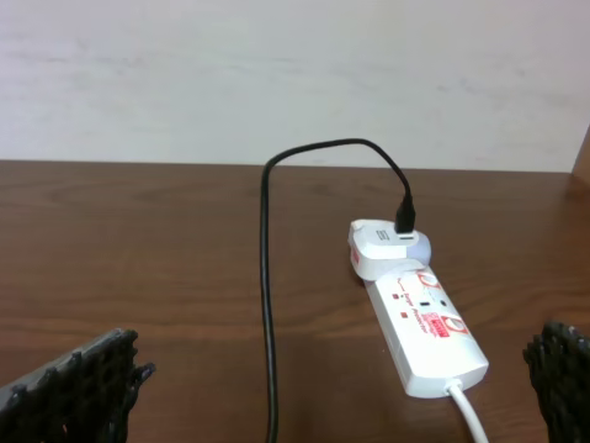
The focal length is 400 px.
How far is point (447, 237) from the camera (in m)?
0.477
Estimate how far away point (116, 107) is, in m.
0.551
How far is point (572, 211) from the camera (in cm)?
56.6
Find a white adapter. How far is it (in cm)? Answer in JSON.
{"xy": [441, 362], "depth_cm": 28.0}
